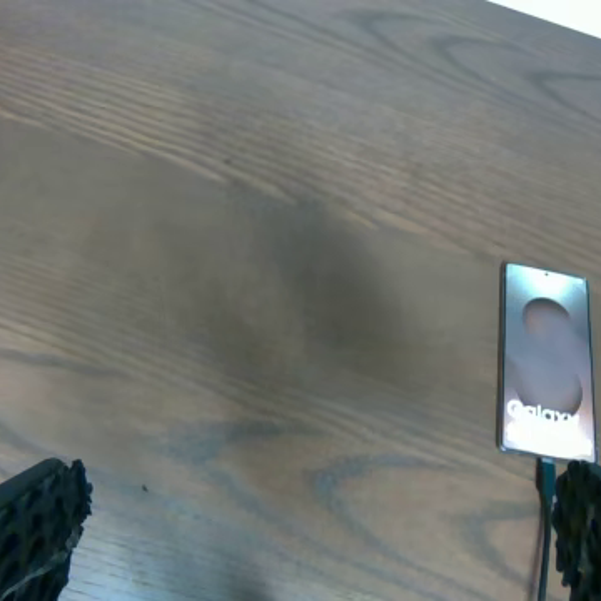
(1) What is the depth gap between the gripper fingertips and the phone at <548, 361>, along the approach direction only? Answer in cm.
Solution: 30.3 centimeters
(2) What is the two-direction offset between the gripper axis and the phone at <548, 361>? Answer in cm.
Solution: 18.3 centimeters to the right, then 16.5 centimeters down
